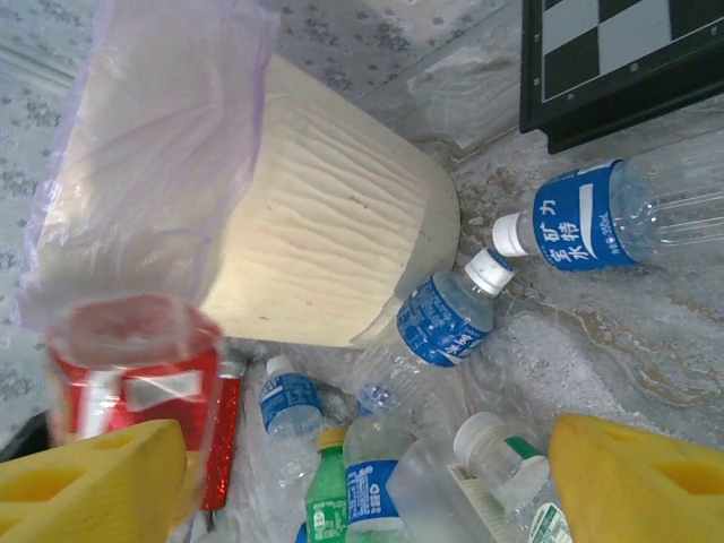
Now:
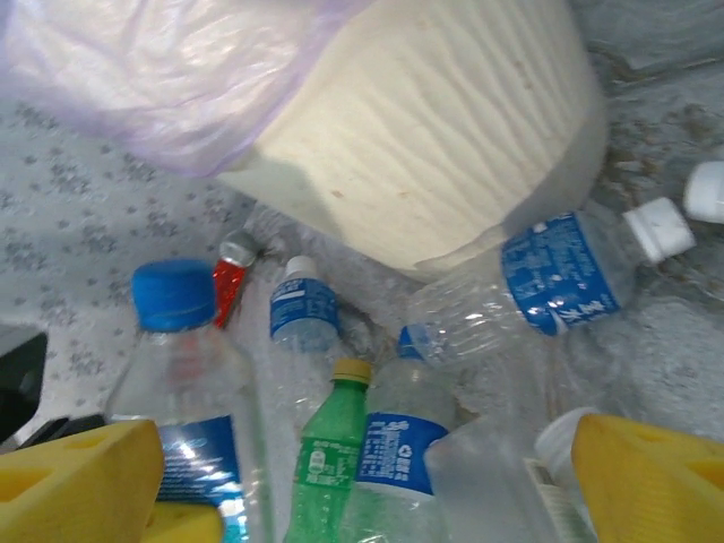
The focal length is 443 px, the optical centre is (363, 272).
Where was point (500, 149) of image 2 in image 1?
[365, 251]
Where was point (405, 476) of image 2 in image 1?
[378, 509]
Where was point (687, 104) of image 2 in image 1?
[497, 168]
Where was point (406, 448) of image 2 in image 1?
[375, 486]
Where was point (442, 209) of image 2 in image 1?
[344, 302]
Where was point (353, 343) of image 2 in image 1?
[335, 415]
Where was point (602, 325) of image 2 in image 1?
[488, 345]
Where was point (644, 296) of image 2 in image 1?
[507, 316]
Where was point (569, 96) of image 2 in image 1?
[404, 197]
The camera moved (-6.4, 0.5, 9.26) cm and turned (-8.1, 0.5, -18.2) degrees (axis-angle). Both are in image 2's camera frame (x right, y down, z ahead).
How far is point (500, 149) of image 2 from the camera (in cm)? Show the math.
Match in image 1: (365, 251)
Lens distortion: small
With the camera's turn undone = (365, 251) rotated by (8.1, -0.5, 18.2) degrees = (378, 190)
Shift in x = 378 - 500 = -122 px
Pixels from centre = 378 - 363 = 15 px
Depth = (focal length * move right - pixels from centre * move ahead) / shift = (443 * (-6.4) - 15 * 9.26) / (-122) = (-2835.2 - 138.9) / (-122) = -2974.1 / (-122) = 24.4 cm
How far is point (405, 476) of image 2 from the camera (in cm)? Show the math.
Match in image 1: (378, 509)
Lens distortion: small
With the camera's turn undone = (378, 509) rotated by (8.1, -0.5, 18.2) degrees = (313, 427)
Shift in x = 313 - 405 = -92 px
Pixels from centre = 313 - 363 = -50 px
Depth = (focal length * move right - pixels from centre * move ahead) / shift = (443 * (-6.4) - (-50) * 9.26) / (-92) = (-2835.2 - (-463)) / (-92) = -2372.2 / (-92) = 25.8 cm
